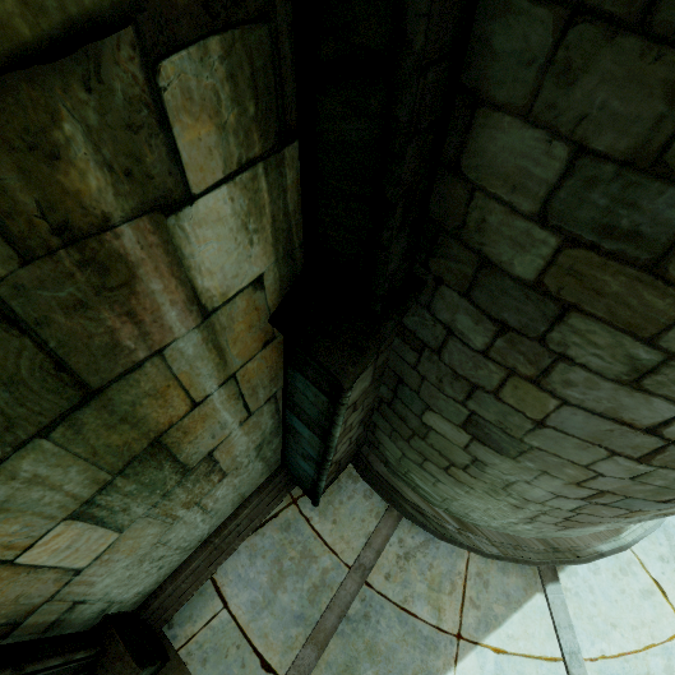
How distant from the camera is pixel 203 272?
231cm

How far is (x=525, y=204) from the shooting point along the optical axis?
6.31 feet

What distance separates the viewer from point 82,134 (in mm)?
1391

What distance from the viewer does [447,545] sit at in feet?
19.3

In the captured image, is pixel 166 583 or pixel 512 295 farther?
pixel 166 583

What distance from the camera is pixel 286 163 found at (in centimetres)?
228

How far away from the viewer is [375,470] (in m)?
6.20

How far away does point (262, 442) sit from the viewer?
4.91 m

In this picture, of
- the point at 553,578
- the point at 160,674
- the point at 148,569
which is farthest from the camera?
the point at 553,578

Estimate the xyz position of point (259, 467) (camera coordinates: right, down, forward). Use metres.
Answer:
(-1.05, 1.72, 5.46)

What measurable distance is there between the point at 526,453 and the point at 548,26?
3.01m

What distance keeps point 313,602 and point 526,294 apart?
5082mm

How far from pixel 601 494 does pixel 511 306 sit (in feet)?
7.70

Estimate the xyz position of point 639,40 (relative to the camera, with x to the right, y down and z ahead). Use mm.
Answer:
(946, -935, 1288)

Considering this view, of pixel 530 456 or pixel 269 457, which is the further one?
pixel 269 457

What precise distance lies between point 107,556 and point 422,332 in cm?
340

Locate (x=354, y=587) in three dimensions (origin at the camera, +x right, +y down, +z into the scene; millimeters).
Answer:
(203, 3292, 5547)

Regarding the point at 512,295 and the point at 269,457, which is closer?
the point at 512,295

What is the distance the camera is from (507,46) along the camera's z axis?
62.3 inches

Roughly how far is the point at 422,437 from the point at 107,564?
10.7ft

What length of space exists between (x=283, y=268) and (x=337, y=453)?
2860 mm

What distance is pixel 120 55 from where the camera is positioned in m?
1.33

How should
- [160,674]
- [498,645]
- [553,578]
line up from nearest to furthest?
[160,674] → [498,645] → [553,578]
